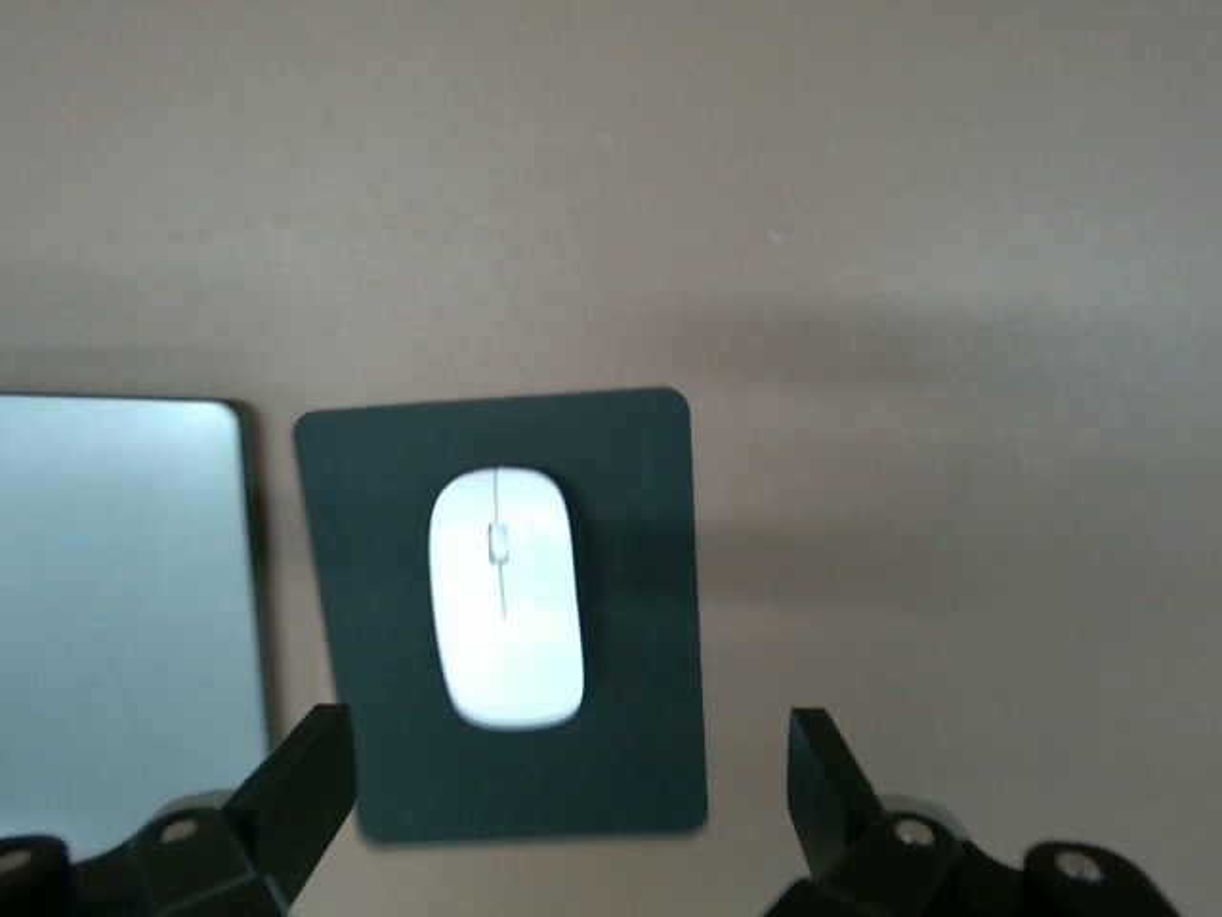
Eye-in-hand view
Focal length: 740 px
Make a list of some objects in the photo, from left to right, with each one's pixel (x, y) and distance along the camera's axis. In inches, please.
silver laptop: [130, 658], 12.4 in
white computer mouse: [505, 600], 11.8 in
dark mouse pad: [631, 759], 13.1 in

